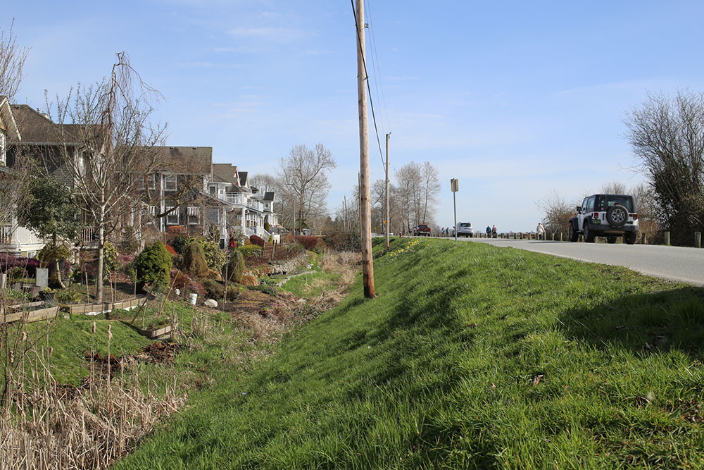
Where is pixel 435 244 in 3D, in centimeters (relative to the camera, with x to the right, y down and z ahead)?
(375, 41, 2192)

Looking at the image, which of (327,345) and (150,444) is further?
(327,345)

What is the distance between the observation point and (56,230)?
634 inches

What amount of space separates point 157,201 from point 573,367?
2336 cm

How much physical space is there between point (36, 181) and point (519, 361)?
1712cm

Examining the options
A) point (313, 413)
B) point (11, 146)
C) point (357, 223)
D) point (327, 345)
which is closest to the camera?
point (313, 413)

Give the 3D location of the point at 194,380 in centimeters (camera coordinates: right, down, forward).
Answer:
(-281, 259, 873)

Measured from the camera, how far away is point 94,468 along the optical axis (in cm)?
550

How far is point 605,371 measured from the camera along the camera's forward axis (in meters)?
3.91

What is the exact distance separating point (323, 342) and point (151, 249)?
7.93m

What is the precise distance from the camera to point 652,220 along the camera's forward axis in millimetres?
33094

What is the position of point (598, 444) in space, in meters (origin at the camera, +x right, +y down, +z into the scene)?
(1.57, 1.34, 3.12)

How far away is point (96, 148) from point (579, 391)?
12.4 m

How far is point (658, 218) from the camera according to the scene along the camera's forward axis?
106ft

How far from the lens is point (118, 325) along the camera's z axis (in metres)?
11.1

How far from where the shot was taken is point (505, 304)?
6.61m

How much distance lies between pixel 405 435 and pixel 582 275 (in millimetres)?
4653

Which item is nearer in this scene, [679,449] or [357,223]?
[679,449]

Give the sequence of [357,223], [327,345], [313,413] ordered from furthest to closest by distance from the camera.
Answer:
[357,223] → [327,345] → [313,413]

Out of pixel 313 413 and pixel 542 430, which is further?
pixel 313 413

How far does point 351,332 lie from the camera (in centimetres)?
955

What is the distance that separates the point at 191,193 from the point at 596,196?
21378 millimetres

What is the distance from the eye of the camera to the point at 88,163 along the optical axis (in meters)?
12.5
